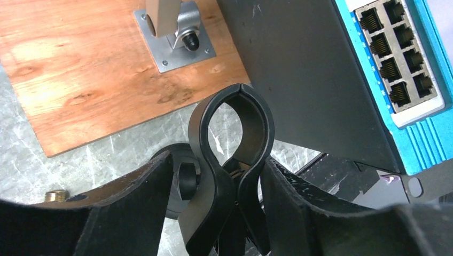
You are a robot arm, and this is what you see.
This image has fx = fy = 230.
> Are my fingertips within 90 mm of the black clip at (222, 218)?
yes
